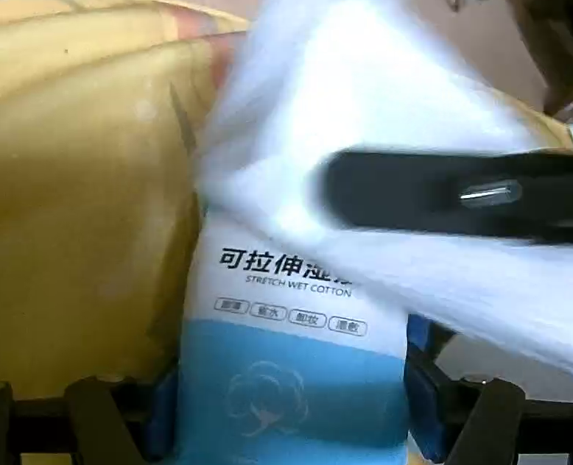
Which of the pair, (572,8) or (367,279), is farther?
(572,8)

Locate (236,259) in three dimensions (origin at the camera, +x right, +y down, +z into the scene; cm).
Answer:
(-1.2, 0.6, 12.7)

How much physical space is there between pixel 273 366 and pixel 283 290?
0.017m

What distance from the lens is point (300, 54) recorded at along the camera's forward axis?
0.360 feet

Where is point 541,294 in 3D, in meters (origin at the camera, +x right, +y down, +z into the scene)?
(0.054, 0.013, 0.109)

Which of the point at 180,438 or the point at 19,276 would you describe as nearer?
the point at 180,438

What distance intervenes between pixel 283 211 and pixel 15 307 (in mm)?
84

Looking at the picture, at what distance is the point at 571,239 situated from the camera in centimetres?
9.9

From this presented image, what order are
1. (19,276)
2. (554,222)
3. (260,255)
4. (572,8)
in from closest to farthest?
(554,222) → (260,255) → (19,276) → (572,8)

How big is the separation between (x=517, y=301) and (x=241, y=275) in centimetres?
6.1

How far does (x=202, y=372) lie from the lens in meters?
0.122

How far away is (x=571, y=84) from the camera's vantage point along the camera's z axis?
1.401 feet

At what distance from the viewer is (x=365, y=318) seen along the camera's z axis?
122 mm

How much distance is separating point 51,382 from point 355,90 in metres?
0.110

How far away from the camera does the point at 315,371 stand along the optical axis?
0.388 ft

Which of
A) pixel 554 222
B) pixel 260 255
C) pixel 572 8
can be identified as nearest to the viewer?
pixel 554 222

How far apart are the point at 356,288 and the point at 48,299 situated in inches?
3.49

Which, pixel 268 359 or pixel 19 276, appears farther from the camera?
pixel 19 276

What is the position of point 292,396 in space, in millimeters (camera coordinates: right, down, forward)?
(1, 36, 117)

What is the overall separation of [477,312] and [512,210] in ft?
0.080

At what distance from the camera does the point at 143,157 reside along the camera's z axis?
18.6 cm

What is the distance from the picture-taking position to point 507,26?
1.535 feet

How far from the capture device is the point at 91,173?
0.172 meters
